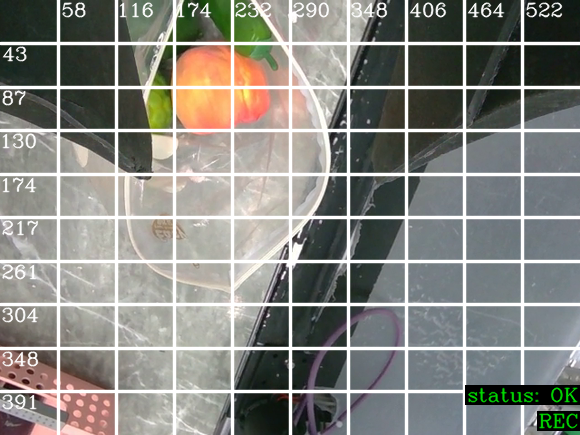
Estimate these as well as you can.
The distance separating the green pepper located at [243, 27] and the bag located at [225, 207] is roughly 7.4 inches.
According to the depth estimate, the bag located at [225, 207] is 16.1 inches from the camera.
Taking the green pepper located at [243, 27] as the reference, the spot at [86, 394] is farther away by 5.0 inches.
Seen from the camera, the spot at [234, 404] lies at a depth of 19.3 inches.
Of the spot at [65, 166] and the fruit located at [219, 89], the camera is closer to the fruit located at [219, 89].
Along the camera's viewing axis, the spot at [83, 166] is 13.6 inches out.
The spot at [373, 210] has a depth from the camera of 17.9 inches.
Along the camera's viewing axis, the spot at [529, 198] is 20.4 inches out.
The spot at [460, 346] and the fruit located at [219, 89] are 19.2 inches apart.
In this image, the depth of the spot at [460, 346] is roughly 22.4 inches.
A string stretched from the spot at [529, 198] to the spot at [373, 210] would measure 8.5 inches.
